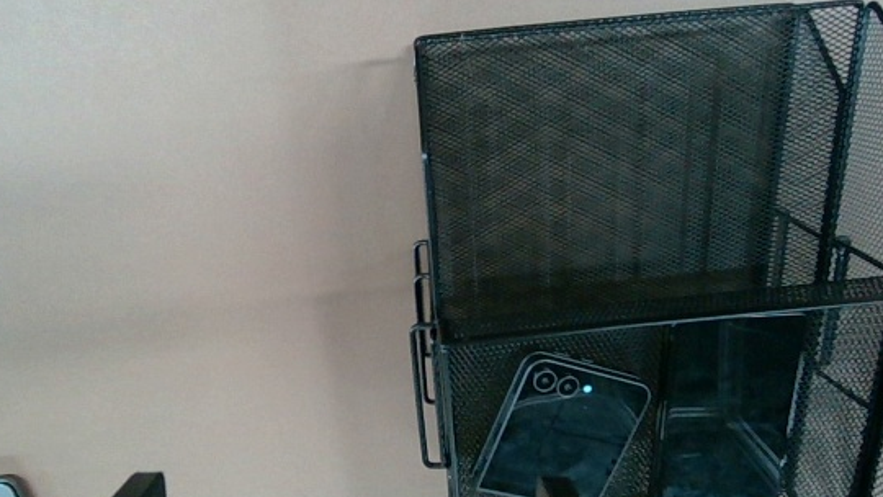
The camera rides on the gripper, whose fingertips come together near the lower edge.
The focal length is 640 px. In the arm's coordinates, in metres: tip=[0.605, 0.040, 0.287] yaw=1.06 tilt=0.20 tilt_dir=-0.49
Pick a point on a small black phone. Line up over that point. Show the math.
Small black phone: pixel (560, 427)
Spot straight below the gripper: (376, 219)
Gap right in the image ≈ 0.099 m
Gap up in the image ≈ -0.085 m
Image right, in the arm's axes = (cos(yaw), sin(yaw)) = (cos(1.06), sin(1.06)) = (0.489, 0.872)
Image up, in the arm's axes = (-sin(yaw), cos(yaw)) = (-0.872, 0.489)
Move = gap right × image right + gap up × image up = 0.099 × (0.489, 0.872) + (-0.085) × (-0.872, 0.489) = (0.123, 0.045) m
New position = tip + move = (0.605, 0.040) + (0.123, 0.045) = (0.728, 0.085) m
Distance to move = √(0.123² + 0.045²) = 0.131 m
Lined up already (within 0.02 m)? 0.131 ≥ 0.02, so no
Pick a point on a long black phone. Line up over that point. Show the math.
Long black phone: pixel (720, 432)
Spot straight below the gripper: (376, 219)
Gap right in the image ≈ 0.188 m
Gap up in the image ≈ -0.090 m
Image right, in the arm's axes = (cos(yaw), sin(yaw)) = (cos(1.06), sin(1.06)) = (0.489, 0.872)
Image up, in the arm's axes = (-sin(yaw), cos(yaw)) = (-0.872, 0.489)
Move = gap right × image right + gap up × image up = 0.188 × (0.489, 0.872) + (-0.090) × (-0.872, 0.489) = (0.170, 0.120) m
New position = tip + move = (0.605, 0.040) + (0.170, 0.120) = (0.775, 0.160) m
Distance to move = √(0.170² + 0.120²) = 0.208 m
Lined up already (within 0.02 m)? 0.208 ≥ 0.02, so no
